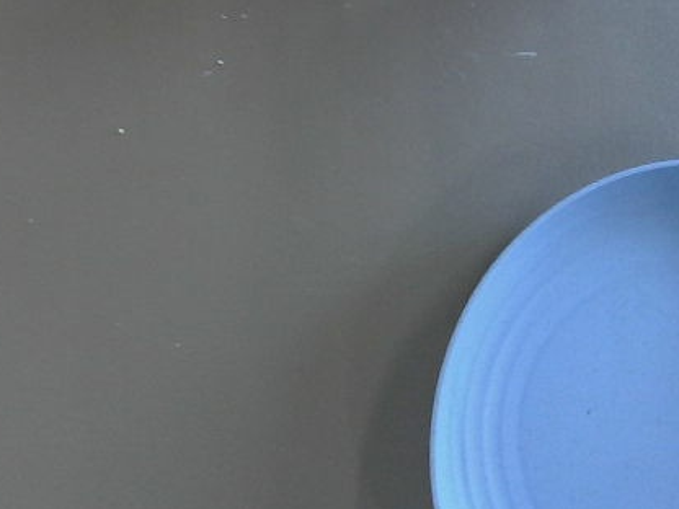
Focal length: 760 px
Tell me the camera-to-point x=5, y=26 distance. Depth: 11.6 inches.
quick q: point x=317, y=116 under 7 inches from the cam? no
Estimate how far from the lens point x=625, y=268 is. It's 13.3 inches away.
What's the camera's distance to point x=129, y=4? I'd estimate 12.0 inches.
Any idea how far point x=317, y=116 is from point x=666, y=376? Just about 7.4 inches.
